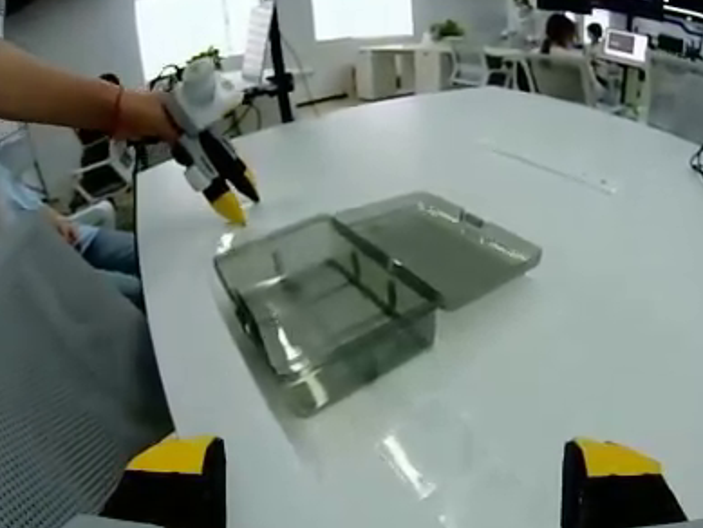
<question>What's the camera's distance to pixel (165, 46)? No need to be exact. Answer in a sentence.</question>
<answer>The distance from the camera to pixel (165, 46) is 3714 millimetres.</answer>
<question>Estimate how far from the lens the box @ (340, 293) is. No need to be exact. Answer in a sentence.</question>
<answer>The estimated depth of the box @ (340, 293) from the camera is 328 millimetres.</answer>
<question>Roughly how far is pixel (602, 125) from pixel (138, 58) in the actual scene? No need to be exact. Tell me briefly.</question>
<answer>Straight-line distance, pixel (602, 125) to pixel (138, 58): 4842 millimetres.</answer>
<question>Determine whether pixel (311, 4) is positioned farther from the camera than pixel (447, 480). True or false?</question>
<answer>true</answer>
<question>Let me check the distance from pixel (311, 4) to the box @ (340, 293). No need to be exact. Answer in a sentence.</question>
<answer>Measured in 3D, the distance from pixel (311, 4) to the box @ (340, 293) is 5295 millimetres.</answer>
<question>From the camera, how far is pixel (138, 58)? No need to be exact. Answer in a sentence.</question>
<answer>The range from the camera to pixel (138, 58) is 3637 millimetres.</answer>
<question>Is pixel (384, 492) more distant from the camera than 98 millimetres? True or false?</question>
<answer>true</answer>
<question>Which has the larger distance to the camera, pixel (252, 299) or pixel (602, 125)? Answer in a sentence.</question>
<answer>Of pixel (252, 299) and pixel (602, 125), the one with the larger depth is pixel (602, 125).</answer>
